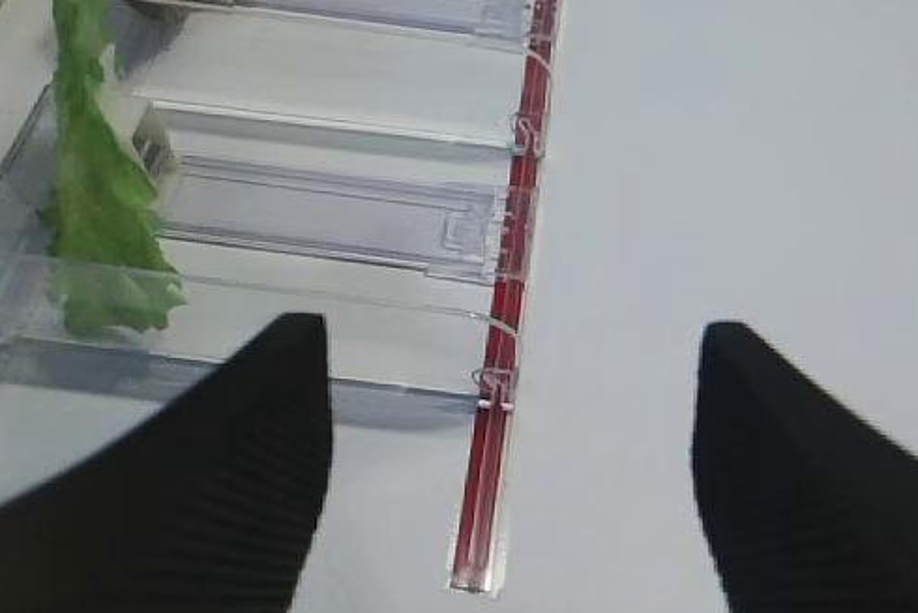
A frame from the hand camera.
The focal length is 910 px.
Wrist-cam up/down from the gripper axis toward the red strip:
Down
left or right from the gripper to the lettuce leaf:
Left
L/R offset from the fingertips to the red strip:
10 mm to the left
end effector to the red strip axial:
133 mm
